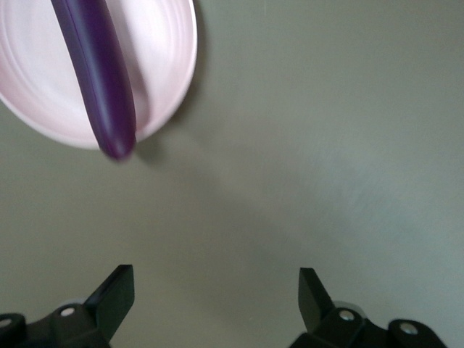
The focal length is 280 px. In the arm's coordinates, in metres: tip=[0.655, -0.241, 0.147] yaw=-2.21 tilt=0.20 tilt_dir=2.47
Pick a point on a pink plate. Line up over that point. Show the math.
Pink plate: at (156, 29)
Spot straight below the gripper: (225, 196)
Offset right in the image ≈ -0.057 m
Offset up in the image ≈ 0.164 m
Image right, in the arm's axes = (cos(yaw), sin(yaw)) = (cos(-2.21), sin(-2.21)) = (-0.597, -0.803)
Image up, in the arm's axes = (-sin(yaw), cos(yaw)) = (0.803, -0.597)
Move = offset right × image right + offset up × image up = -0.057 × (-0.597, -0.803) + 0.164 × (0.803, -0.597) = (0.166, -0.052) m
New position = tip + move = (0.655, -0.241) + (0.166, -0.052) = (0.821, -0.293) m
Length of the move = √(0.166² + (-0.052)²) = 0.174 m
Lined up already (within 0.02 m)? 0.174 ≥ 0.02, so no
